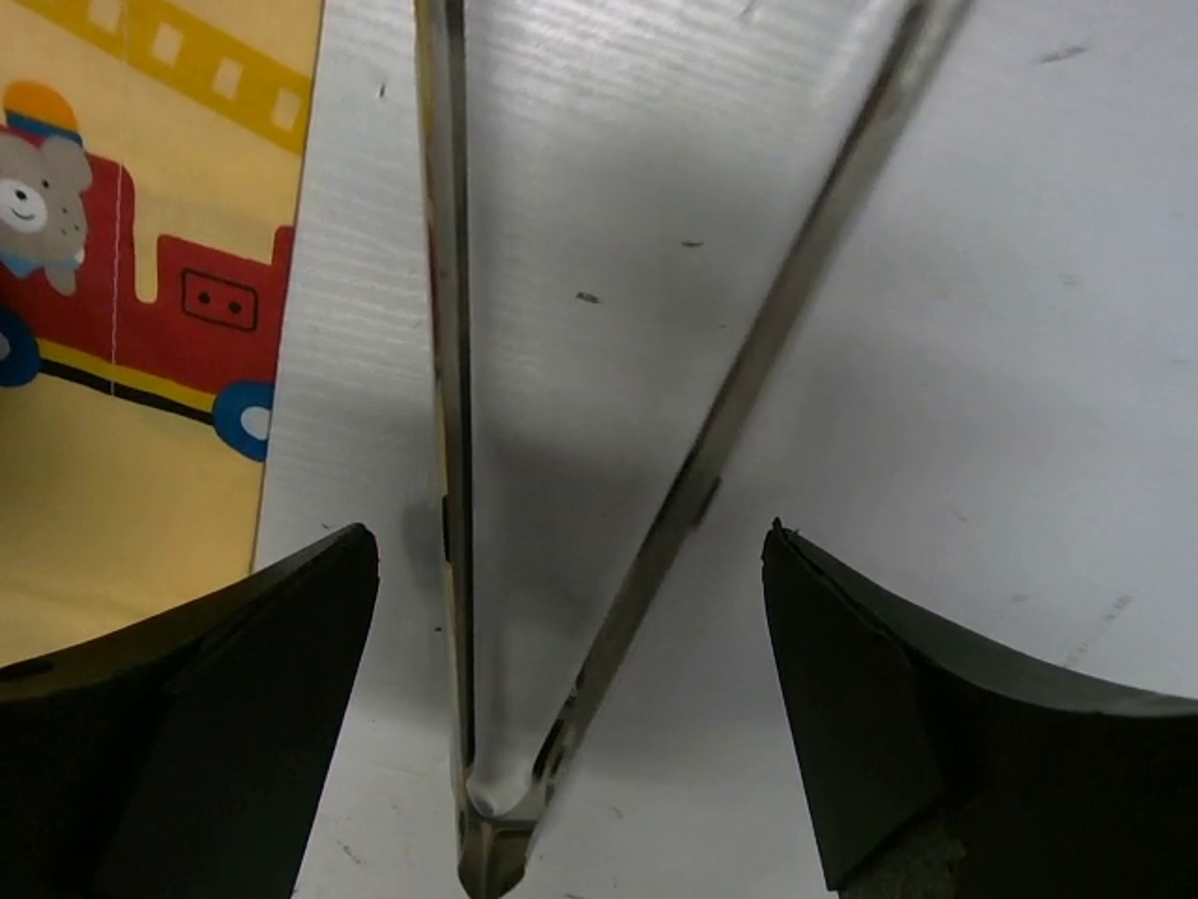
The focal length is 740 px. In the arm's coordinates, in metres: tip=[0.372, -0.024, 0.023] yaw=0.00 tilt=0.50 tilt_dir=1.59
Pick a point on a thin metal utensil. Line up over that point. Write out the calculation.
Thin metal utensil: at (493, 841)
Going straight down, the gripper lands at: (572, 511)
Gap right in the picture ≈ -0.023 m
Gap up in the picture ≈ -0.102 m
Picture right, in the arm's axes = (cos(yaw), sin(yaw)) = (cos(0.00), sin(0.00)) = (1.000, 0.000)
Picture up, in the arm's axes = (-sin(yaw), cos(yaw)) = (0.000, 1.000)
Move = gap right × picture right + gap up × picture up = -0.023 × (1.000, 0.000) + (-0.102) × (0.000, 1.000) = (-0.023, -0.102) m
Goal = tip + move = (0.372, -0.024) + (-0.023, -0.102) = (0.349, -0.126) m
Distance to move = √((-0.023)² + (-0.102)²) = 0.105 m
Lined up before moving (within 0.02 m)? 0.105 ≥ 0.02, so no
